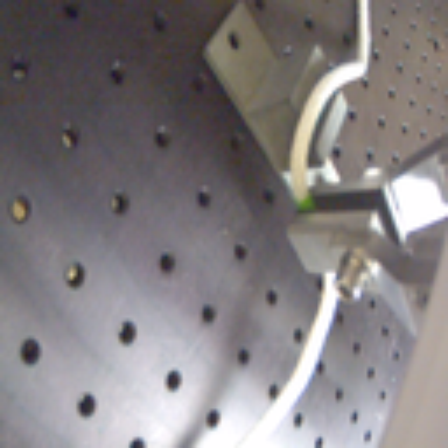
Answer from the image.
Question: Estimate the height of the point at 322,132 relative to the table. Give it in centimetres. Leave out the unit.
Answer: 2.7

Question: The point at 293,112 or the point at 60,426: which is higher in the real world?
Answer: point at 293,112

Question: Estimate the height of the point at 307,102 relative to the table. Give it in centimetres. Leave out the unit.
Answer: 2.9

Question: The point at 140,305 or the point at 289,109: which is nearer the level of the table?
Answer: point at 140,305

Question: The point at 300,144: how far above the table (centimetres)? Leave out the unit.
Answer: 2.8

